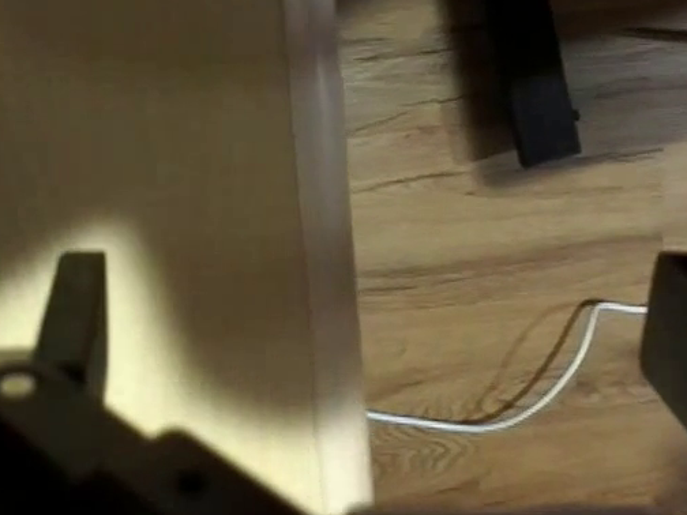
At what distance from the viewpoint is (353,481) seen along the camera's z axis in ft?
1.58

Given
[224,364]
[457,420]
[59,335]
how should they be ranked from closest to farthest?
[59,335] → [224,364] → [457,420]

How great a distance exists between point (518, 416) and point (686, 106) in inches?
16.98

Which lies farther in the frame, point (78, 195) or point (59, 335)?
point (78, 195)

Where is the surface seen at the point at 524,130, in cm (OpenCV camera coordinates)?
(20.4, -14.9, 119.2)

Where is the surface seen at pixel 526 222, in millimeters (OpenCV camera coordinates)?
(218, -44, 1265)

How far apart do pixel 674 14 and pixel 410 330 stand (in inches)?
19.20

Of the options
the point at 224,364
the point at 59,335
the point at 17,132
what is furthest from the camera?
the point at 224,364

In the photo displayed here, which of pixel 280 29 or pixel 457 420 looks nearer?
pixel 280 29

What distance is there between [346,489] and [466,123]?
792 mm

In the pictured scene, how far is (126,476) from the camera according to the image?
0.09m

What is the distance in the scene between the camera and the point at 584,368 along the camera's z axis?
1336 millimetres

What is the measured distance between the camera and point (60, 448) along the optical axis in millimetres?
100

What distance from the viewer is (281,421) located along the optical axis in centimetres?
46.4

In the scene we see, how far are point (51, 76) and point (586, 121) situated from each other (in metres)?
0.95

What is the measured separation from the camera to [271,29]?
412 millimetres

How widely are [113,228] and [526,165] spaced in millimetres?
849

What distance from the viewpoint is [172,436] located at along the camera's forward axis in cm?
9.6

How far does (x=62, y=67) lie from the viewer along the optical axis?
39.7 cm

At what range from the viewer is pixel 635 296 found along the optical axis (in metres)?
1.33

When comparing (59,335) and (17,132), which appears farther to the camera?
(17,132)

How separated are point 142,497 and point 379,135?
111.9 cm

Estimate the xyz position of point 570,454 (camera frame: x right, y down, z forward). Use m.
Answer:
(0.281, 0.248, 1.360)
